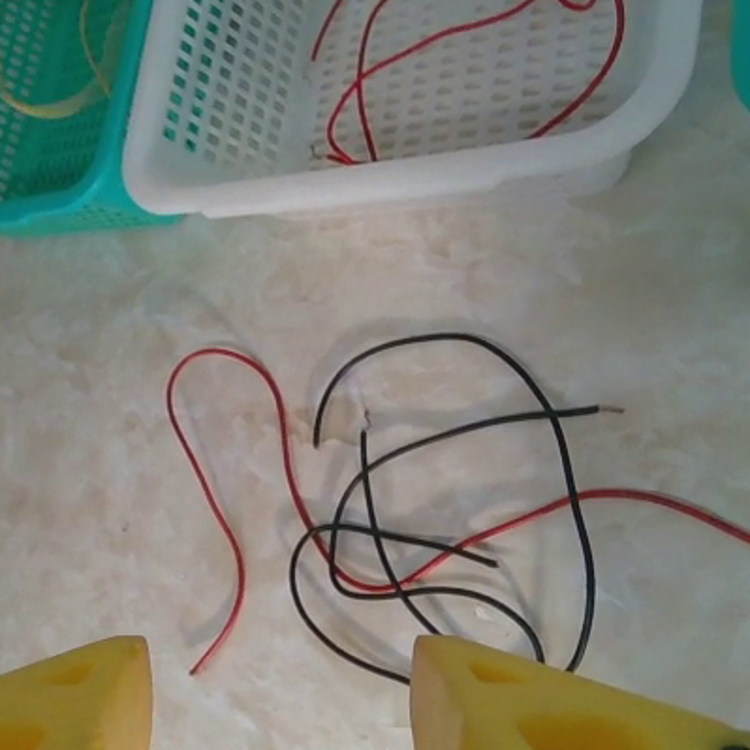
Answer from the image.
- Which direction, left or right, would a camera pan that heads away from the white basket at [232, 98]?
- Right
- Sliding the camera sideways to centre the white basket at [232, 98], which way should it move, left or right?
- Left
